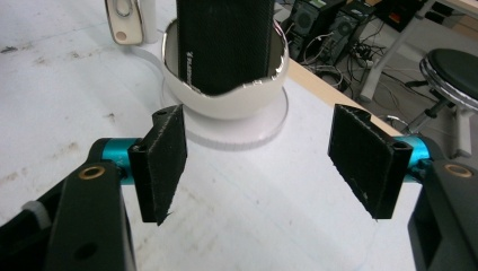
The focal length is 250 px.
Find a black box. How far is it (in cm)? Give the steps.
Pixel: (224, 42)
Endpoints: (179, 47), (270, 47)
Span in the image = 270 - 179 = 91 px
Physical span ≈ 9.2 cm
Depth = focal length * physical span / span in the image = 250 * 9.2 / 91 = 25.3 cm
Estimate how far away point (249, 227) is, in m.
0.23
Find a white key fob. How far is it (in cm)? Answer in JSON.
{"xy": [125, 19], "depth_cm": 31.0}
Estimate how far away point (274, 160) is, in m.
0.28
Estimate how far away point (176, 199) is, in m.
0.23
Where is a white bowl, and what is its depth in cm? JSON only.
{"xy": [226, 104], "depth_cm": 23.1}
